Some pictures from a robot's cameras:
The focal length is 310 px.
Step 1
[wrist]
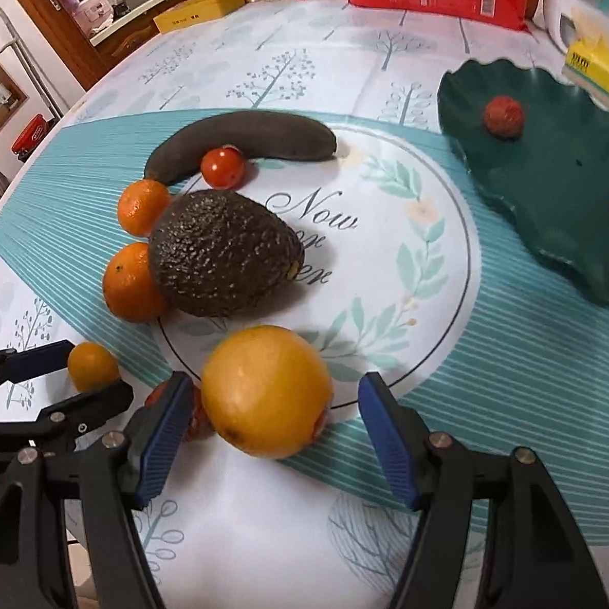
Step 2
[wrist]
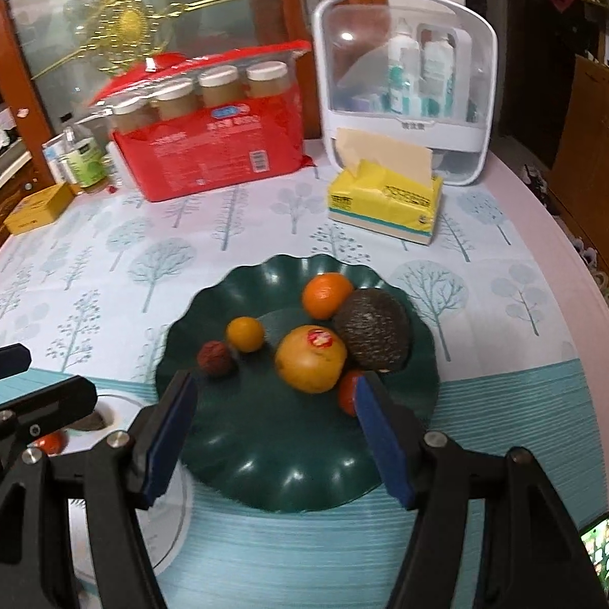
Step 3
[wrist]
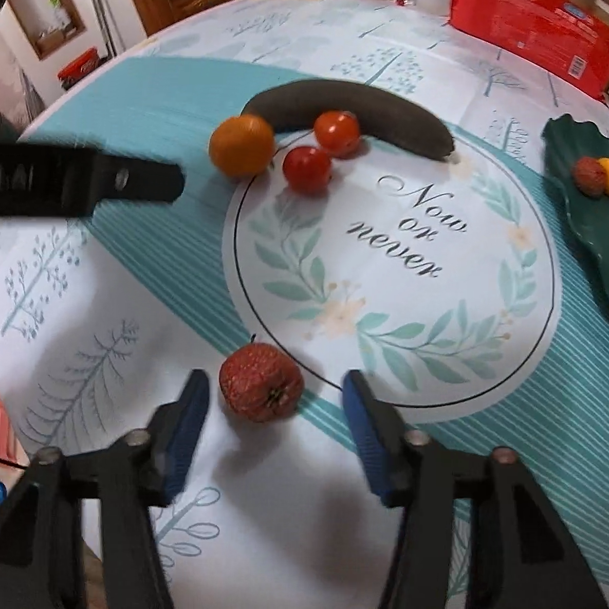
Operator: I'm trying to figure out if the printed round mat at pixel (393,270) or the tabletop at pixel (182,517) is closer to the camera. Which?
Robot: the tabletop
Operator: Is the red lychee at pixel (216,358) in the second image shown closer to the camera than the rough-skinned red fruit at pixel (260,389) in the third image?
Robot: no
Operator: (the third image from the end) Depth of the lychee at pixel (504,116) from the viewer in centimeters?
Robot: 14.3 centimeters
